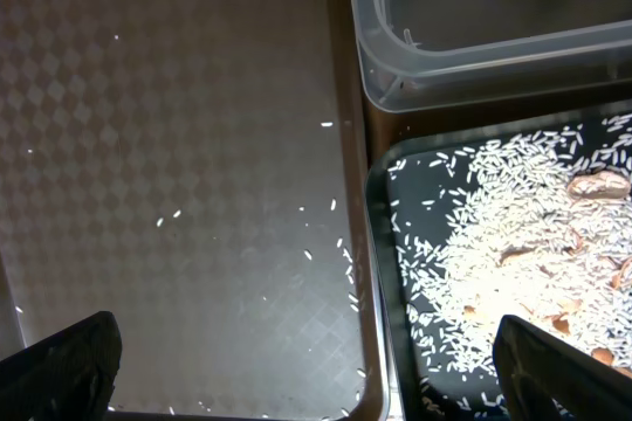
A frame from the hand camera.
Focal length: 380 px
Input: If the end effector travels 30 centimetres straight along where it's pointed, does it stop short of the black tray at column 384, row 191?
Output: no
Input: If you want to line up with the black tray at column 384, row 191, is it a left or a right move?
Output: right
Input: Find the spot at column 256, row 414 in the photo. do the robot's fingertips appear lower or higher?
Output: higher
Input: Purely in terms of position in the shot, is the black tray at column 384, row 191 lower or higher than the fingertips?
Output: higher
